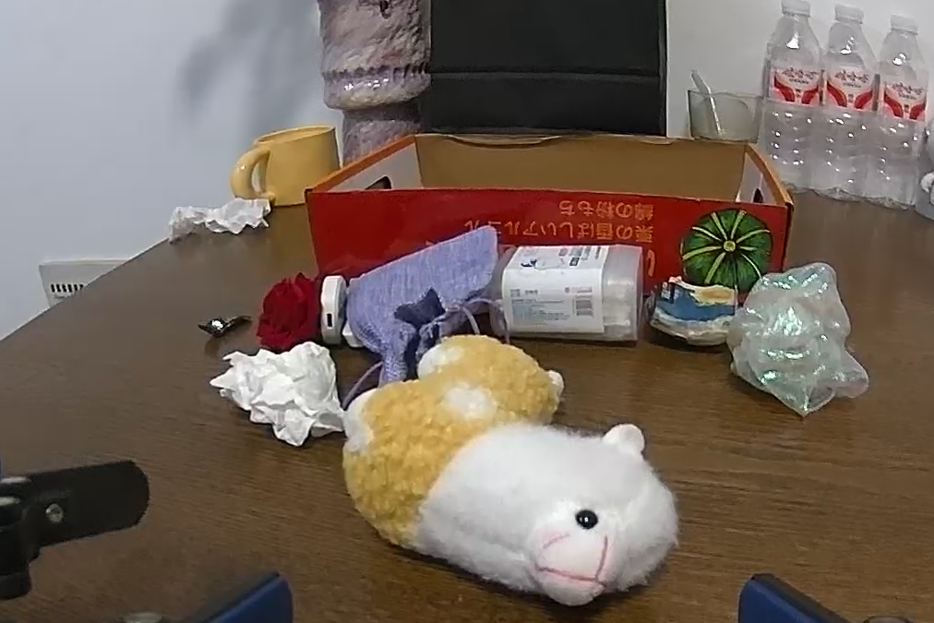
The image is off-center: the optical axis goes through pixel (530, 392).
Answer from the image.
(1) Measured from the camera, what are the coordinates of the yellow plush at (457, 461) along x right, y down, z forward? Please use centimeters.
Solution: [-2.0, 1.5, 22.2]
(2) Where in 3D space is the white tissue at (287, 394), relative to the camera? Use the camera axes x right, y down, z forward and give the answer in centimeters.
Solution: [-10.8, -0.9, 30.8]
